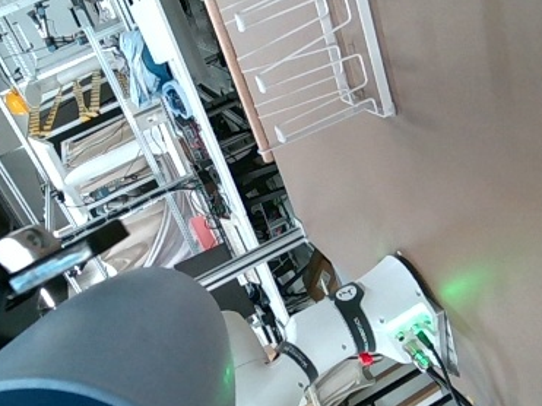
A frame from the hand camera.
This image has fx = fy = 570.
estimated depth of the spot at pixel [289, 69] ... 103.6cm
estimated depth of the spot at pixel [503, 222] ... 66.2cm
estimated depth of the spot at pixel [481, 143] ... 63.8cm
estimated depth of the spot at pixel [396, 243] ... 101.5cm
